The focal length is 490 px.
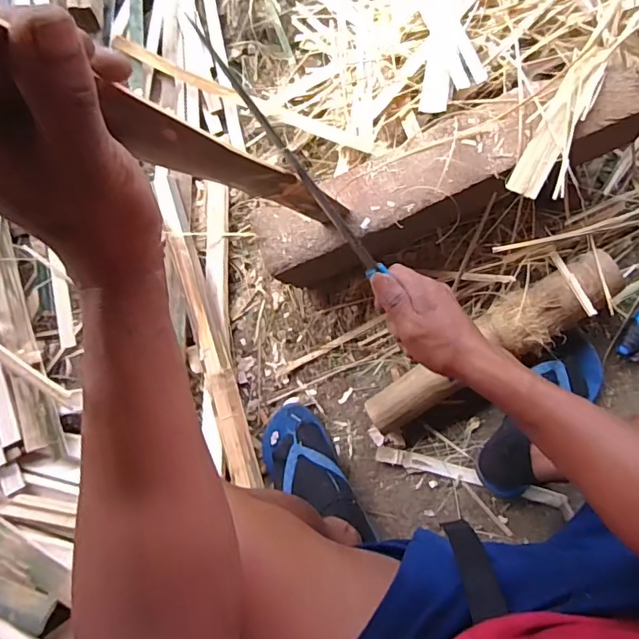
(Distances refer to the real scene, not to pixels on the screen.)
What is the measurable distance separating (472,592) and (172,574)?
0.31 metres

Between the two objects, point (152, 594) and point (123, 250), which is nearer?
point (123, 250)

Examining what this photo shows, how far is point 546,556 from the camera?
19.02 inches

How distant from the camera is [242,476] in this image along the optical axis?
0.76 m

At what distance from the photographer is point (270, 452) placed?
2.606 feet

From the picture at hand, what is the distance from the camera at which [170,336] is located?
0.899ft

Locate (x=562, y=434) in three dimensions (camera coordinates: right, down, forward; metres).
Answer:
(0.201, 0.094, 0.388)

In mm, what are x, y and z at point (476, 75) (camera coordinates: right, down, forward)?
(227, -352, 660)

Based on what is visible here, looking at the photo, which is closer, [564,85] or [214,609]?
[214,609]

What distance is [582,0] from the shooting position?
66.1cm

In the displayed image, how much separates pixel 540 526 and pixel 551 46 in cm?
72.4

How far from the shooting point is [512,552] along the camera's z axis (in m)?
0.50

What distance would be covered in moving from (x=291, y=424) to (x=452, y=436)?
0.835 ft

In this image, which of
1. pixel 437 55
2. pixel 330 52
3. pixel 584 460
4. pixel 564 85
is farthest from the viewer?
pixel 330 52

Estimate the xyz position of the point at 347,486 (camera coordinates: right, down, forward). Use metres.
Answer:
(0.046, 0.242, 0.736)

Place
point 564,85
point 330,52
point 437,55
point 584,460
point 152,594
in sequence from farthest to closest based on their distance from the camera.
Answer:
point 330,52, point 437,55, point 564,85, point 584,460, point 152,594

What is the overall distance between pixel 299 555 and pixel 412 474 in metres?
0.42

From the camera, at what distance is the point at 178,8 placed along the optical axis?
3.101 feet

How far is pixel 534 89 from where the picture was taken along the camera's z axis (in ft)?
2.06

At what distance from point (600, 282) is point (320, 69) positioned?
0.61 metres

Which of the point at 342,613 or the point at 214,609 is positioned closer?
the point at 214,609

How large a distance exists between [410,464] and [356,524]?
125mm

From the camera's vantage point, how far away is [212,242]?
87.4cm
